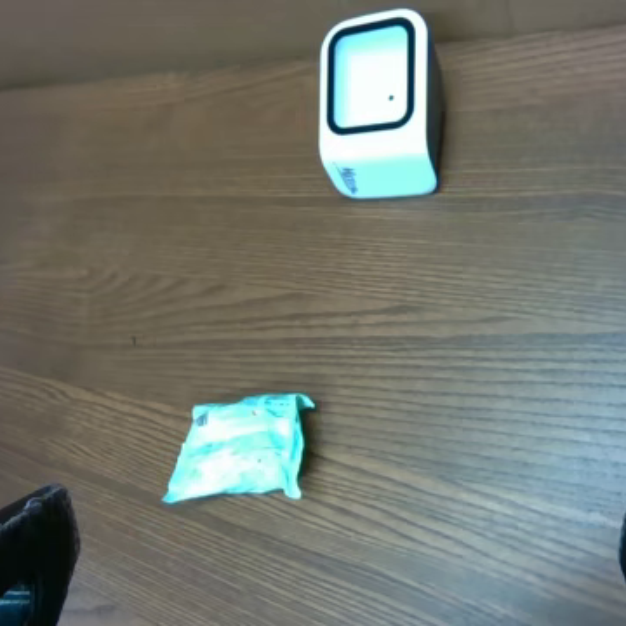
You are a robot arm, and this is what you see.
1. Align with the teal packet at pixel 244,442: left or right?
Left
2. How far must the end effector move forward until its tips are level with the teal packet at pixel 244,442 in centimetres?
~27.4 cm
